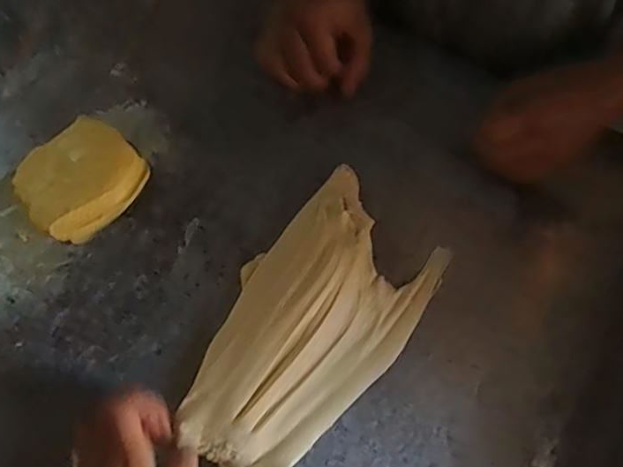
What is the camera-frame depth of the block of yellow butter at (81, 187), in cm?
49.4
